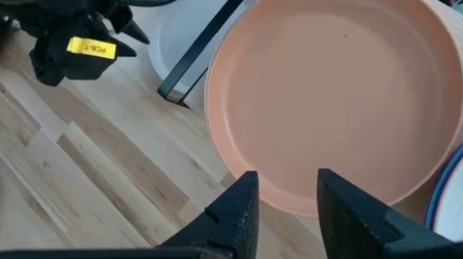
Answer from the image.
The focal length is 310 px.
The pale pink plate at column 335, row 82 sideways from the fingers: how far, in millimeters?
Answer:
53 millimeters right.
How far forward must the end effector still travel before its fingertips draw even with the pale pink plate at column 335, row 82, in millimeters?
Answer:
About 160 millimeters.
